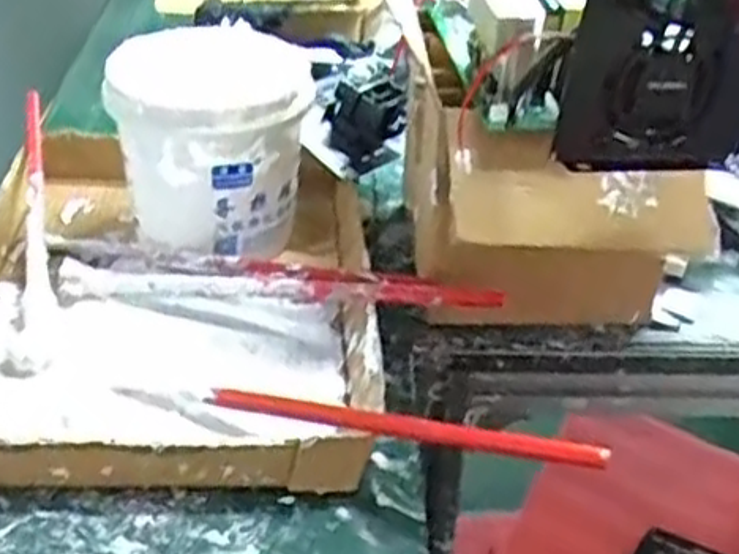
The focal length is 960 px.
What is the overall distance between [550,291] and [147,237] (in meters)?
0.27

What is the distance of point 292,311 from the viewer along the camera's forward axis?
59.4cm

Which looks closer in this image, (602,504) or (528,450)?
(528,450)

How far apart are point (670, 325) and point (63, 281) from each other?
375 mm

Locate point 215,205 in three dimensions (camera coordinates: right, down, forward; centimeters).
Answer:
(-9.6, -4.4, 59.8)

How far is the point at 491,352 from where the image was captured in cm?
58.2

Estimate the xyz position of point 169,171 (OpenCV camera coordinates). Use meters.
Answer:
(-0.122, -0.064, 0.587)

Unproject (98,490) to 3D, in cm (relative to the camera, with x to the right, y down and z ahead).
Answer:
(-13.3, 10.5, 46.8)

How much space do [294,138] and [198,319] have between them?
0.13 m

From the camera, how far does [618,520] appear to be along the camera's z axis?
102.9 centimetres

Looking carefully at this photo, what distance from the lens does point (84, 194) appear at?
28.25 inches

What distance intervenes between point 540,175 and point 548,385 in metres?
0.16

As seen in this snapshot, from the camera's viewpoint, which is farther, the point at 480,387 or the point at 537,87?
the point at 480,387

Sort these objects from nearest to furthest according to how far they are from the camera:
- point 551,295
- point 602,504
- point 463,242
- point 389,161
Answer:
point 463,242 < point 551,295 < point 389,161 < point 602,504

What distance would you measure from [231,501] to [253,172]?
0.22m

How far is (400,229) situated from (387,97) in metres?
0.10

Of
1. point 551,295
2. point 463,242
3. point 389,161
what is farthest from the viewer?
point 389,161

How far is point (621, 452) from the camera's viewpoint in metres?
1.05

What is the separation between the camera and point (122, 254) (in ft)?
2.05

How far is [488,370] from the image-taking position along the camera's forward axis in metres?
0.59

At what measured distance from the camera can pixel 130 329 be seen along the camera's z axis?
0.57 m

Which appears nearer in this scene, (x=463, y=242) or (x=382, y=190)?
(x=463, y=242)

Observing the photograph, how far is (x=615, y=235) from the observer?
49.2 cm
